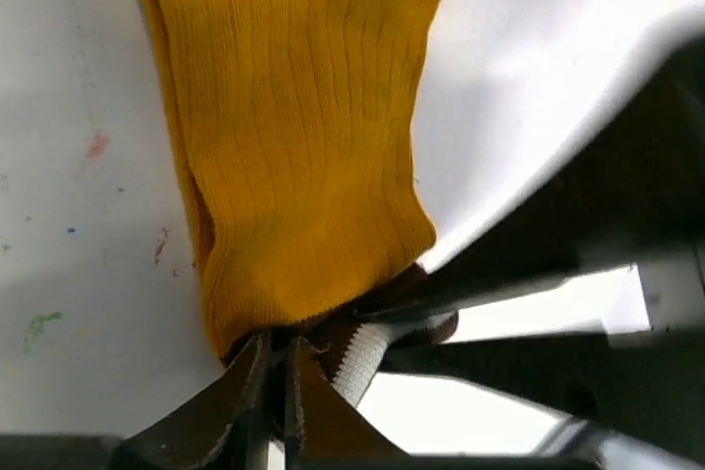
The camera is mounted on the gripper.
* **gripper approach offset of the sock at pixel column 292, row 49:** 4.8cm
